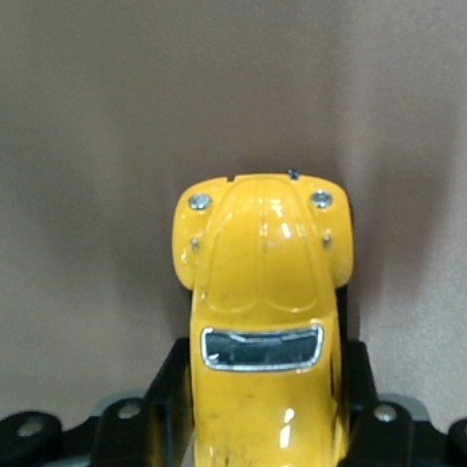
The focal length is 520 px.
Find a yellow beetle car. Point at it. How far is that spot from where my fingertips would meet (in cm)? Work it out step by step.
Where the fingertips would meet: pixel (273, 369), depth ≈ 16.4 cm
Yellow beetle car: pixel (261, 239), depth ≈ 12.6 cm
Forward = object depth − fingertip depth = 12.6 − 16.4 = -3.8 cm
Right of the fingertips ≈ -0.1 cm
Down from the fingertips ≈ -4.5 cm
Straight-line distance = √(forward² + right² + down²) = √((-3.8)² + (-0.1)² + (-4.5)²) = 5.9 cm
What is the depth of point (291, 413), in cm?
12.3
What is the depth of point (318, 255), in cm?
12.9
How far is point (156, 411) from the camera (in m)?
0.120
